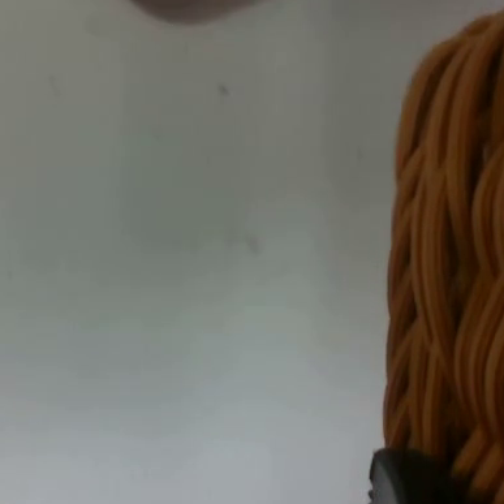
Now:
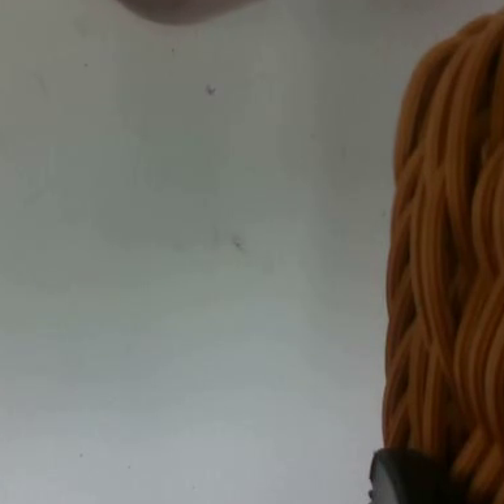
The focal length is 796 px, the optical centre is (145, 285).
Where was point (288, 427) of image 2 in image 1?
[295, 429]
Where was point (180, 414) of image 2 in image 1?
[187, 414]
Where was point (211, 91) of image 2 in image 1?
[222, 92]
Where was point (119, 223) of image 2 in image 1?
[128, 223]
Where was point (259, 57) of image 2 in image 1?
[271, 58]
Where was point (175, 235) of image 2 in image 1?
[184, 235]
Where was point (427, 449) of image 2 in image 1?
on the gripper
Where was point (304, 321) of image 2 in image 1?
[312, 322]
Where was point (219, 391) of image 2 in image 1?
[227, 391]
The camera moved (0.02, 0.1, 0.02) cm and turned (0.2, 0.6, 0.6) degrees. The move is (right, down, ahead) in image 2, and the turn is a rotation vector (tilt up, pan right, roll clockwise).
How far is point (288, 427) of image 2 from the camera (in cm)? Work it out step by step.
In image 1: (295, 429)
Lens distortion: small
Corrected for the turn = (295, 429) rotated by (-0.2, -0.6, -0.6) degrees = (288, 430)
Disparity in y = 430 − 427 = 3 px, too small to triangulate
Estimated depth ≈ 33.5 cm
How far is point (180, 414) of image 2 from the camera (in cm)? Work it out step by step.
In image 1: (187, 414)
Lens distortion: small
Corrected for the turn = (187, 414) rotated by (-0.2, -0.6, -0.6) degrees = (180, 416)
Disparity in y = 416 − 414 = 2 px, too small to triangulate
Estimated depth ≈ 31.5 cm
